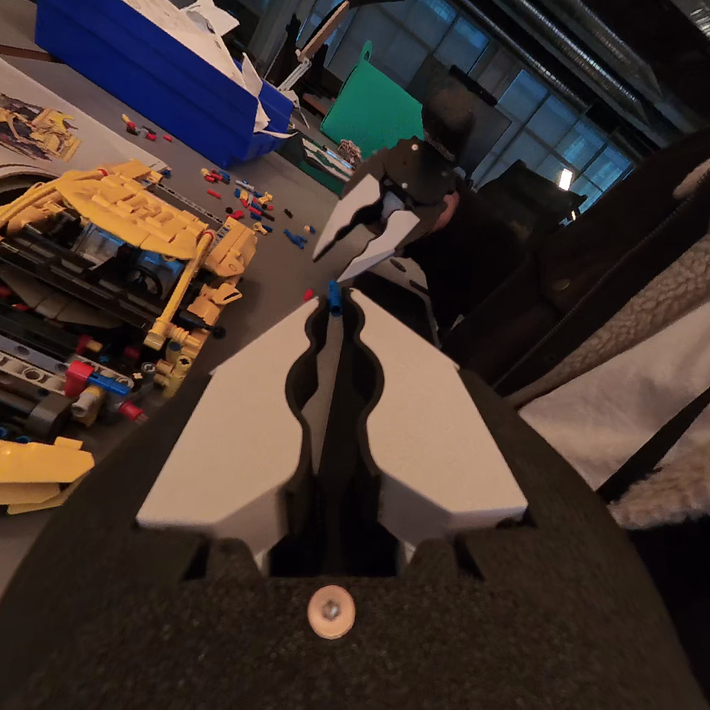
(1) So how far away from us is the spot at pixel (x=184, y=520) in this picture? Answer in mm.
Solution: 65 millimetres
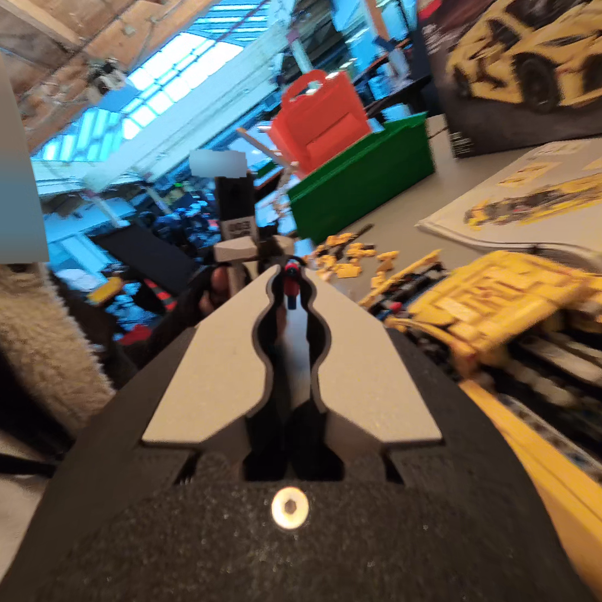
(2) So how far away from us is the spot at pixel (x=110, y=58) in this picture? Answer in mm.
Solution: 4039 millimetres
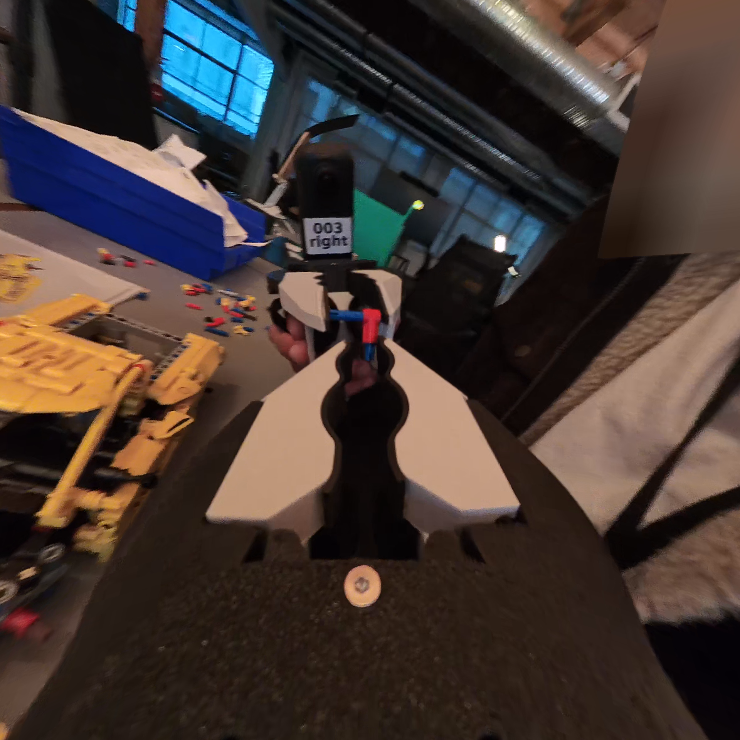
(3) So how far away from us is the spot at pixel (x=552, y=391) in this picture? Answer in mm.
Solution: 260 millimetres
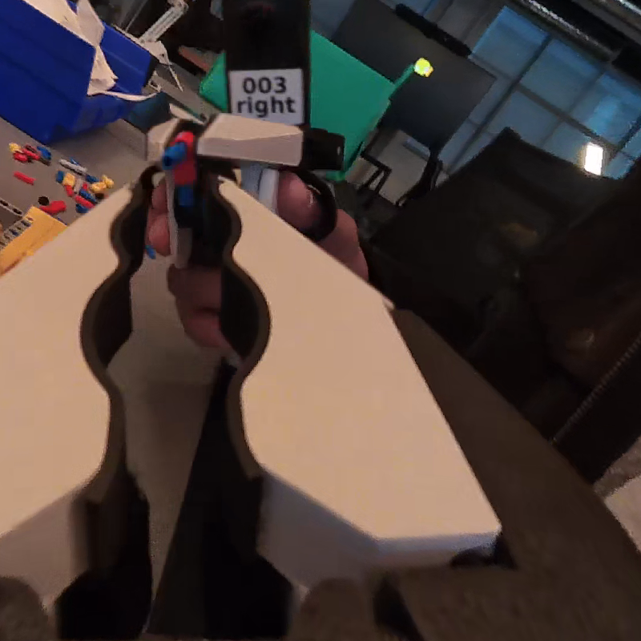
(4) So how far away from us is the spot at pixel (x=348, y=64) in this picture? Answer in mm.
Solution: 1425 millimetres
